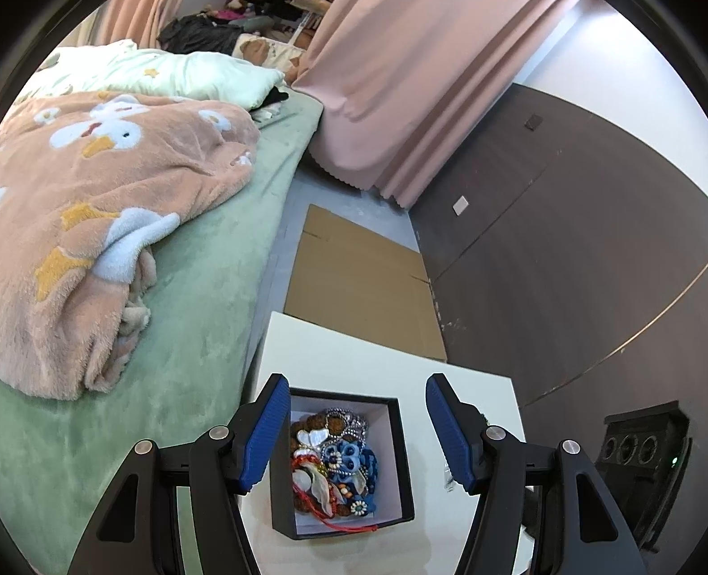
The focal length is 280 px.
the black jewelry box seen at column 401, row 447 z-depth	20.6 centimetres
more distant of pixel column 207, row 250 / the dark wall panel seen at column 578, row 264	The dark wall panel seen at column 578, row 264
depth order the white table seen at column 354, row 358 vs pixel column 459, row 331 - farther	Pixel column 459, row 331
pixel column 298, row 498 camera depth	16.6 centimetres
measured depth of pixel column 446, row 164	156.0 centimetres
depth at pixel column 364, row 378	30.3 centimetres
